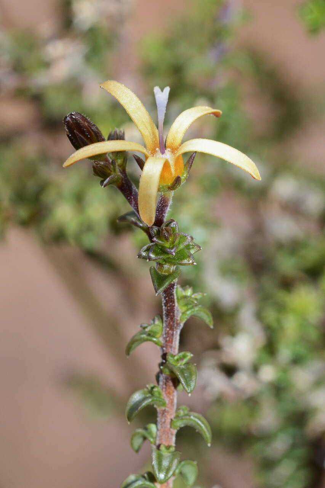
- the yellow flower aperture needed (m): 0.011
- depth reading for the leaf pair at (191, 306) (m): 0.044
- direct distance the flower petal at (220, 153)–the leaf pair at (191, 306) (m): 0.010
